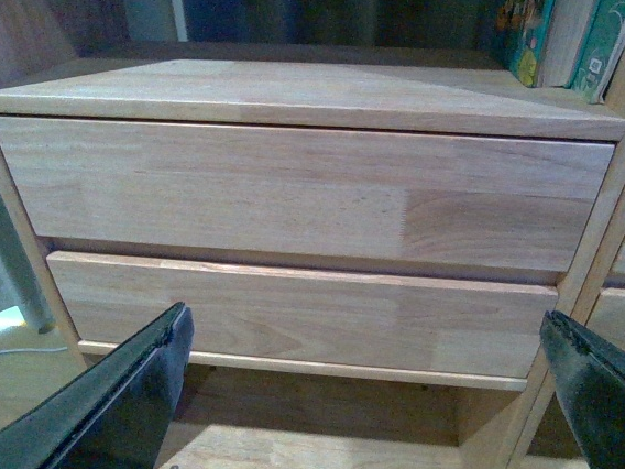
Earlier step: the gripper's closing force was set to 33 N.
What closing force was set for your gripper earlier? 33 N
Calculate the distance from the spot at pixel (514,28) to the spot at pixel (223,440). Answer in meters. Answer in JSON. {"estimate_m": 0.782}
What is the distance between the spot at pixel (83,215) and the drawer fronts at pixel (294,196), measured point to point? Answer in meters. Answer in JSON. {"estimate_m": 0.223}
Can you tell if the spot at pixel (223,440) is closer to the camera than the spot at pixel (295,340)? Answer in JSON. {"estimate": false}
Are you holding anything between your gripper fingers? No, there is nothing held between them.
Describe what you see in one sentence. A pale wooden unit with wide, flat panels like drawer fronts stands ahead, with a dark gripper finger reaching in from each lower corner.
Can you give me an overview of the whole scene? A light wooden unit fills most of the view, with a flat top surface and two wide panels, one above the other, that look like drawer fronts. Some green and white upright items that look like books or boxes stand at the top right, and there is an open space beneath the lower panel. Two dark gripper fingers are visible at the lower left and lower right.
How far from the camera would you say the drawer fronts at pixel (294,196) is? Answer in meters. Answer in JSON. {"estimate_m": 0.406}
